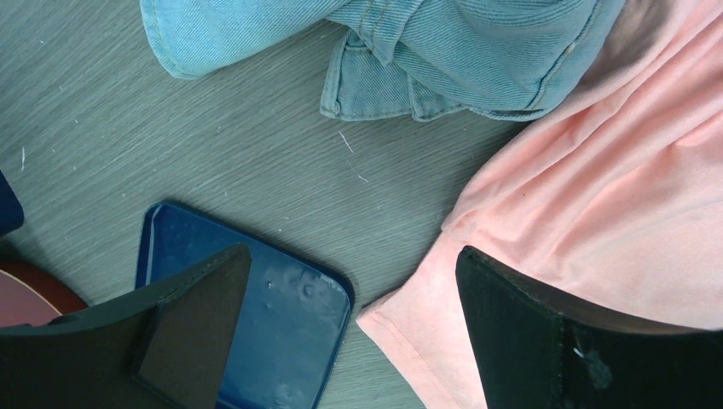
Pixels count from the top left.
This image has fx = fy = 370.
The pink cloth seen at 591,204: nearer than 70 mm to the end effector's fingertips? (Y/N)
N.
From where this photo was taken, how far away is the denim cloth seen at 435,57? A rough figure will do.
152 mm.
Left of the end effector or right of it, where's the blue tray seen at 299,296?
Left.
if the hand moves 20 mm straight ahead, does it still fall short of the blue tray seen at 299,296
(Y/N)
Y.
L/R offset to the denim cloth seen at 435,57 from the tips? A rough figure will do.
35 mm to the right.
